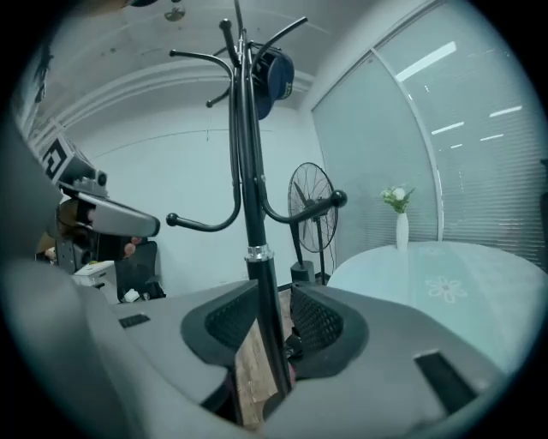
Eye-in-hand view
distance from the surface at (229, 280) to the surface at (369, 195)	1.78 metres
proximity winner the surface at (229, 280) vs the surface at (369, 195)	the surface at (369, 195)
depth to the surface at (359, 192)	1.15 metres
viewer distance to the surface at (170, 231)	1.22 metres
